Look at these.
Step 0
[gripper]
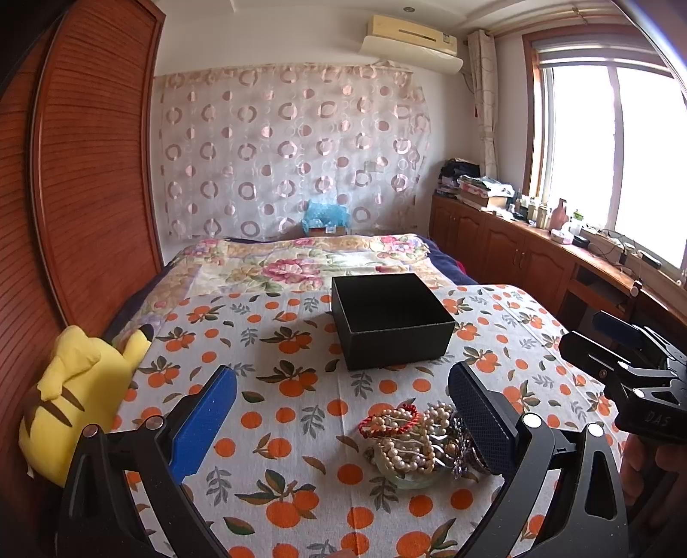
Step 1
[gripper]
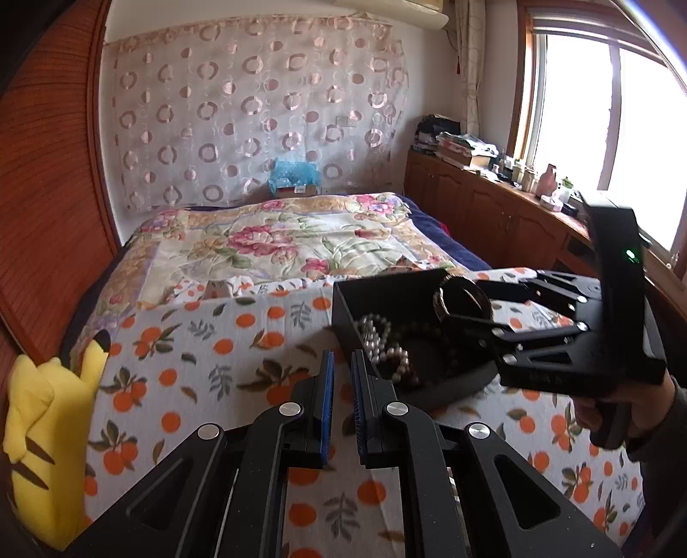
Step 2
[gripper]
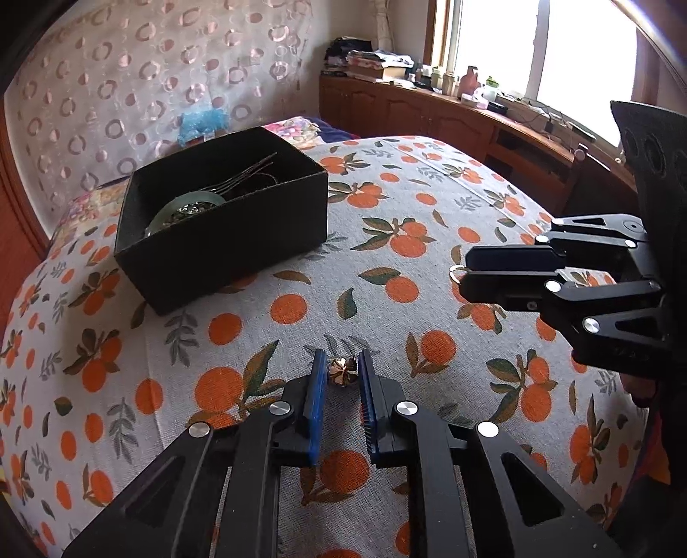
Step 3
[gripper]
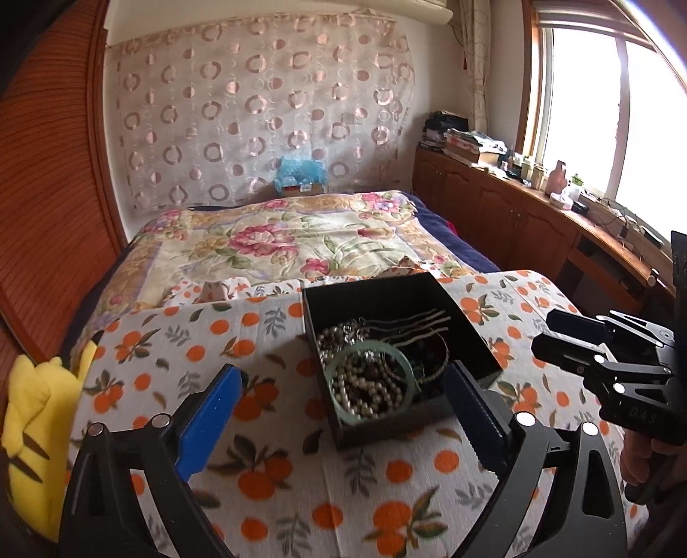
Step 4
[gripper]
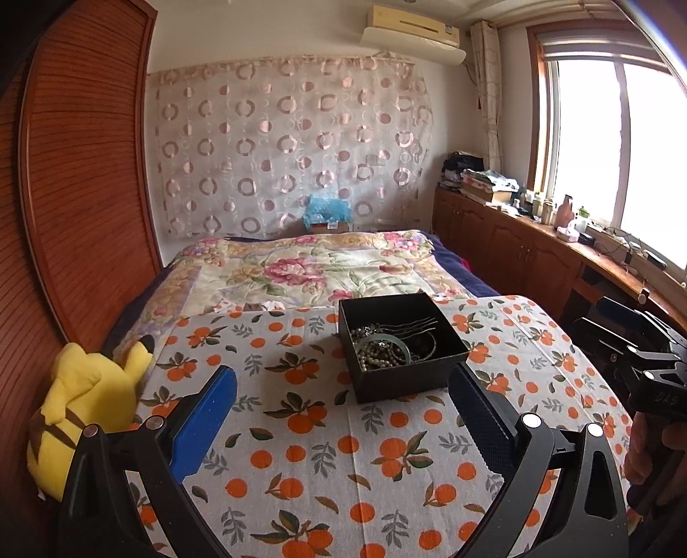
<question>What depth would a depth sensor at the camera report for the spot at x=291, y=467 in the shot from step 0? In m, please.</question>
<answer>0.19 m, roughly.</answer>
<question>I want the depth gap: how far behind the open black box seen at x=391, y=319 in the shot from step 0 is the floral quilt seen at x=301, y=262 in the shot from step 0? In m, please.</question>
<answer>It's 0.91 m deeper.</answer>
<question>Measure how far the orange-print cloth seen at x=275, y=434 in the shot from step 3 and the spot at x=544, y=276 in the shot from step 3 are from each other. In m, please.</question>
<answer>1.43 m or so.</answer>
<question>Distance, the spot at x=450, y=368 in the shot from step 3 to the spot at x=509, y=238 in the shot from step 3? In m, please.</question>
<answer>The distance is about 1.52 m.</answer>
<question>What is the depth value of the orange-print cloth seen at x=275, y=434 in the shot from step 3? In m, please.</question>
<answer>About 0.18 m.</answer>
